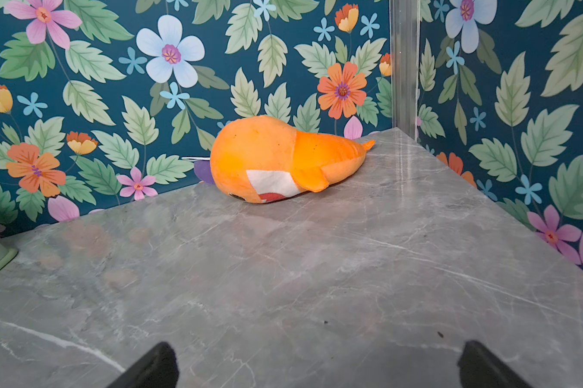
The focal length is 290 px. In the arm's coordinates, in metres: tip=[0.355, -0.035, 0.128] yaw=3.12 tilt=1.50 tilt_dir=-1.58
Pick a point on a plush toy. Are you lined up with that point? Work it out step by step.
Plush toy: at (276, 159)
Where the gripper would land if lowered vertically: below the picture
Gap right in the picture ≈ -0.046 m
Gap up in the picture ≈ 0.241 m
Picture right, in the arm's axes = (cos(yaw), sin(yaw)) = (cos(3.12), sin(3.12)) = (-1.000, 0.022)
Picture up, in the arm's axes = (-sin(yaw), cos(yaw)) = (-0.022, -1.000)
Move = gap right × picture right + gap up × picture up = -0.046 × (-1.000, 0.022) + 0.241 × (-0.022, -1.000) = (0.041, -0.242) m
New position = tip + move = (0.355, -0.035) + (0.041, -0.242) = (0.396, -0.277) m
Length of the move = √(0.041² + (-0.242)²) = 0.245 m
Lined up (within 0.02 m)? 0.245 ≥ 0.02, so no
